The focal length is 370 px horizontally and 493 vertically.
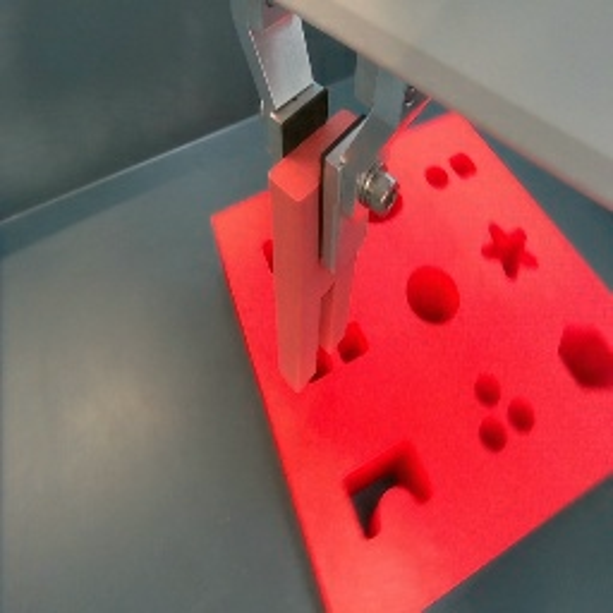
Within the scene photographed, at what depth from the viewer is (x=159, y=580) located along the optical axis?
226mm

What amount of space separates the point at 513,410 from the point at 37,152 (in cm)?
42.1

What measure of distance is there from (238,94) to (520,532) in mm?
375

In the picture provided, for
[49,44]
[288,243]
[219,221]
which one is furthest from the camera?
[49,44]

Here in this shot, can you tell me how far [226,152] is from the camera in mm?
391

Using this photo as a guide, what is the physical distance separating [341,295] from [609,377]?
0.608ft

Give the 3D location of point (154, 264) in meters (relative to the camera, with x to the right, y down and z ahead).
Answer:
(-0.128, -0.028, 0.329)

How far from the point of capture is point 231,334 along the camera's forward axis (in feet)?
0.977

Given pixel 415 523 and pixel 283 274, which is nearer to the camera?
pixel 283 274

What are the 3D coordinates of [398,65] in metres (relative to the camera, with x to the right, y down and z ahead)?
(0.020, -0.037, 0.075)

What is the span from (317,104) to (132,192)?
0.296 meters

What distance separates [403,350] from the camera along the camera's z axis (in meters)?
0.232

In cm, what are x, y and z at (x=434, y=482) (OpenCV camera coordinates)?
(7.2, 7.1, 19.9)

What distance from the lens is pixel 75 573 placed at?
9.00 inches

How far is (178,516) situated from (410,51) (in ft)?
0.793

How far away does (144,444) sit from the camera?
0.262 m

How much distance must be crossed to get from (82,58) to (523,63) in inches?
14.78

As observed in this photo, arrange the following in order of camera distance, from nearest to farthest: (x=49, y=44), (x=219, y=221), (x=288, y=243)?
1. (x=288, y=243)
2. (x=219, y=221)
3. (x=49, y=44)

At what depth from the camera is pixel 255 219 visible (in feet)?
0.926

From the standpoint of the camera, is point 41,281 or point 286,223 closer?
point 286,223

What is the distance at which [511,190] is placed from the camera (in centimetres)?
28.6

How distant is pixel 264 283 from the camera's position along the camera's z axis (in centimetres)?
25.6

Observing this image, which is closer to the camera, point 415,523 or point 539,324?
point 415,523
